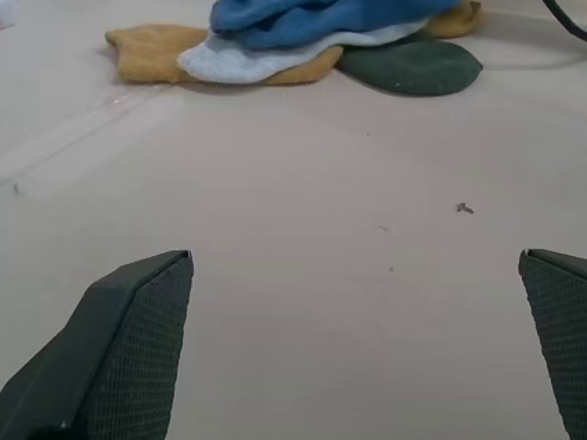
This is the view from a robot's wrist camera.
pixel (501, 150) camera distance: 26.5 cm
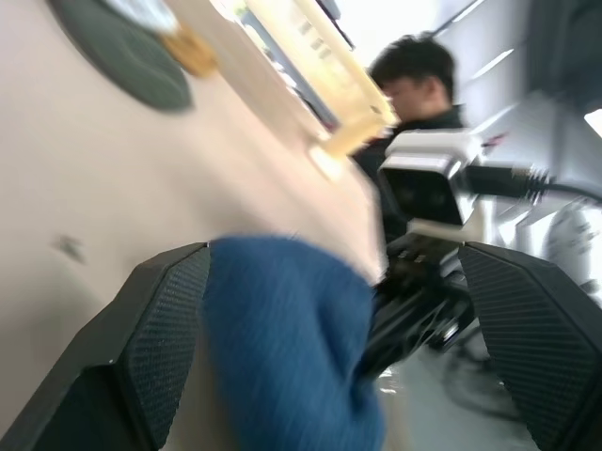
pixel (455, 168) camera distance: 16.5 cm
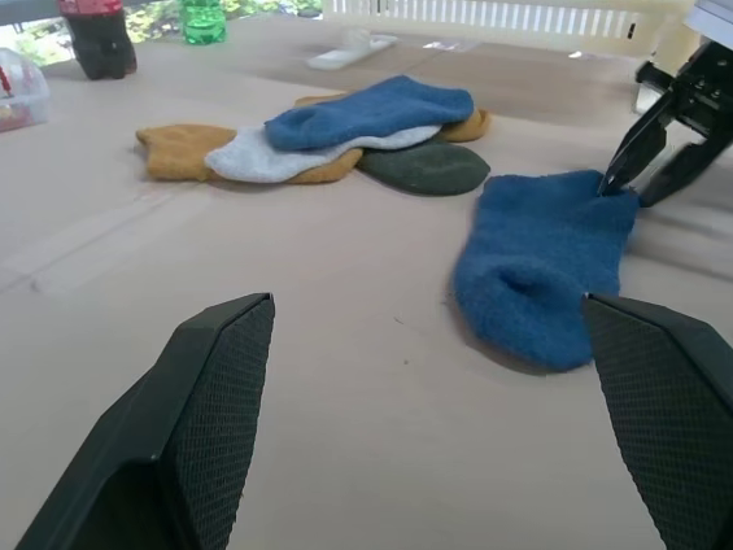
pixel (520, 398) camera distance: 18.6 cm
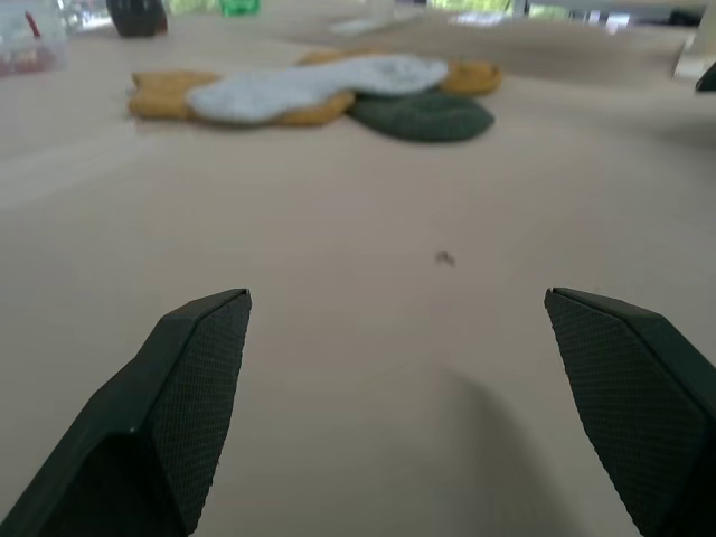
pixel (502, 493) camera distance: 9.2 cm
